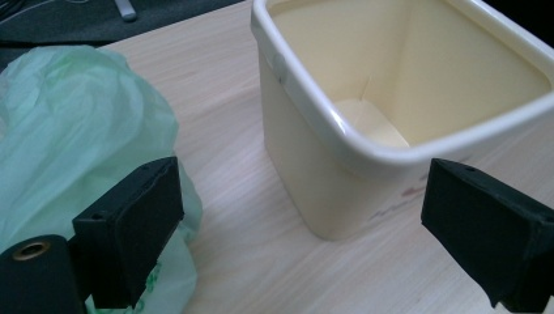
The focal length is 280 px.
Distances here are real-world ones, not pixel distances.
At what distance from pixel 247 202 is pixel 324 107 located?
0.15 metres

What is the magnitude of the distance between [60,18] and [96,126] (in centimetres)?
178.9

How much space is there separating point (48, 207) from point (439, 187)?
0.14 meters

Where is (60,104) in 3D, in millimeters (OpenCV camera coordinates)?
(-104, -25, 135)

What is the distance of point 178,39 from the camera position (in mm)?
400

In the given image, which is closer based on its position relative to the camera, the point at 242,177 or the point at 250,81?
the point at 242,177

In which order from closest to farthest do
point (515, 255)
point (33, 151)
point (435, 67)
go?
1. point (515, 255)
2. point (33, 151)
3. point (435, 67)

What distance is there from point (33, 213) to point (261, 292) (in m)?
0.17

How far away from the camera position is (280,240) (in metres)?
0.25

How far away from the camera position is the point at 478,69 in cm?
22.0

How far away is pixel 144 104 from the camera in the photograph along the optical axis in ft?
0.52

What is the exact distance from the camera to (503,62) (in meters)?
0.20

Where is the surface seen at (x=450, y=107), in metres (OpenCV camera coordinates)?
(0.157, -0.043, 0.252)

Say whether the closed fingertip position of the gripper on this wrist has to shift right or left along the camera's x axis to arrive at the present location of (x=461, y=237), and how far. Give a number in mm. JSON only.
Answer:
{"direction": "right", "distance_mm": 41}

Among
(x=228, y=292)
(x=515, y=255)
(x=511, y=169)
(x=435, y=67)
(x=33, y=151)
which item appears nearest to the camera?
(x=515, y=255)

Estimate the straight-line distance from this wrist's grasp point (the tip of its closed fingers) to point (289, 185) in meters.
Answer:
0.15

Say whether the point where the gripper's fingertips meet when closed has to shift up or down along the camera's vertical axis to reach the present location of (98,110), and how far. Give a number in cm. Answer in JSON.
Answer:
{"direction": "up", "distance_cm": 2.9}

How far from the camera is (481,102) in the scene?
0.737ft

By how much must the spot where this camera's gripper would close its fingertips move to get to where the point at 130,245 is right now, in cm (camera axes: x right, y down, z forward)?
(-4.5, 1.4, -4.7)

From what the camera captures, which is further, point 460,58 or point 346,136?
point 460,58

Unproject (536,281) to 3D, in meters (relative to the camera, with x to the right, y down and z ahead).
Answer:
(0.056, 0.027, 0.060)

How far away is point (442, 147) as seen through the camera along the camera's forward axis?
0.420 ft

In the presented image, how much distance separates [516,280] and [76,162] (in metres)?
0.15

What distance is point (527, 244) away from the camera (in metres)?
0.06

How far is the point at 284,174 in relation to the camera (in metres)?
0.27

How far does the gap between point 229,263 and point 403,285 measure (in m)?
0.15

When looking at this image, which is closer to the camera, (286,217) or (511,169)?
(286,217)
